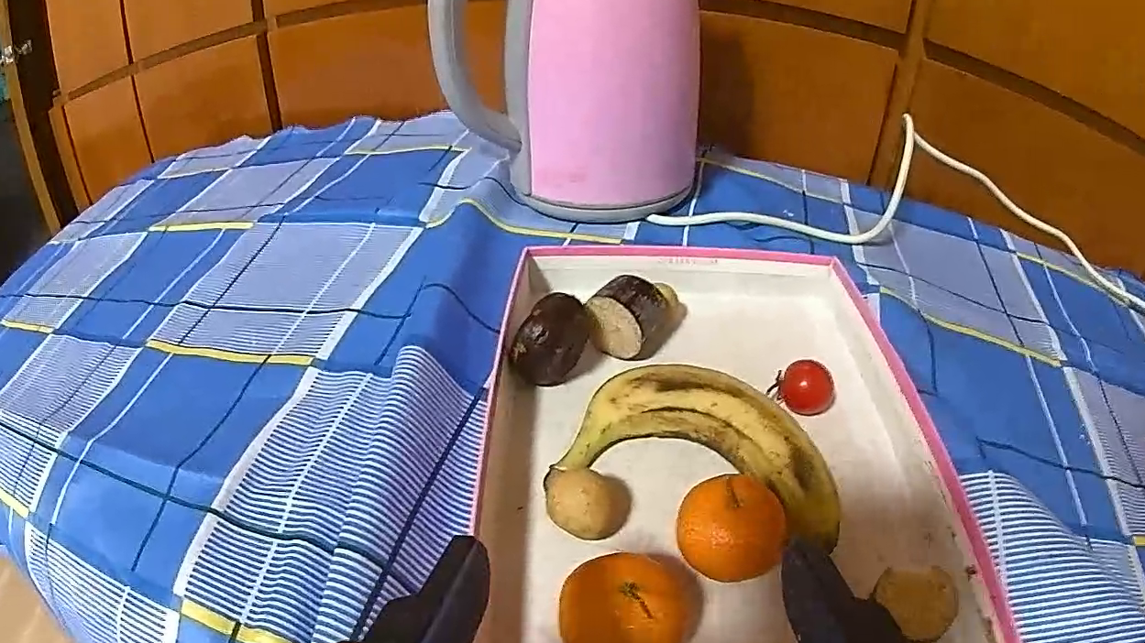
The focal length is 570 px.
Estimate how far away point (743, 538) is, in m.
0.182
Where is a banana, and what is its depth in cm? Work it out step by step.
Pixel: (696, 404)
Edge pixels: (587, 408), (833, 478)
Size in the image = √((833 - 587)² + (478 - 408)²) = 256 px
Physical size ≈ 10.6 cm
Depth = focal length · physical size / size in the image = 570 · 10.6 / 256 = 23.6 cm
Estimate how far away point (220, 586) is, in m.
0.177
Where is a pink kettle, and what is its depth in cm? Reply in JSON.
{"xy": [600, 126], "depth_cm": 34.3}
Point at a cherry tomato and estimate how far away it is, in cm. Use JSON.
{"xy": [803, 383], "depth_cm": 25.5}
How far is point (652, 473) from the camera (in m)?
0.236
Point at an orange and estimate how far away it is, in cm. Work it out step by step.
Pixel: (732, 519)
Edge pixels: (676, 528), (787, 528)
Size in the image = 787 - 676 = 111 px
Physical size ≈ 3.9 cm
Depth = focal length · physical size / size in the image = 570 · 3.9 / 111 = 20.0 cm
